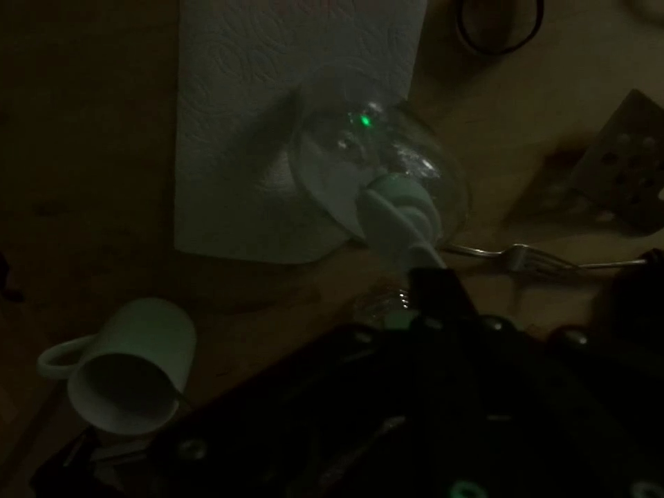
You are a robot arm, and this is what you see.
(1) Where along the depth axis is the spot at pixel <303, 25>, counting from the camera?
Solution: About 36.8 cm.
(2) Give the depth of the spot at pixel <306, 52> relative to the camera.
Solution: About 37.5 cm.
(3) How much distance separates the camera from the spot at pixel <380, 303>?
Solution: About 45.2 cm.
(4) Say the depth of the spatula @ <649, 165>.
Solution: About 42.5 cm.
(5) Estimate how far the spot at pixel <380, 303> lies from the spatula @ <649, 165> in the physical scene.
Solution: About 25.5 cm.
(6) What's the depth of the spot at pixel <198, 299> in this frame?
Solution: About 46.2 cm.
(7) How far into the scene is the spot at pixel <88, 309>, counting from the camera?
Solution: About 46.1 cm.
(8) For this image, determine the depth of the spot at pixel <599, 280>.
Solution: About 48.2 cm.
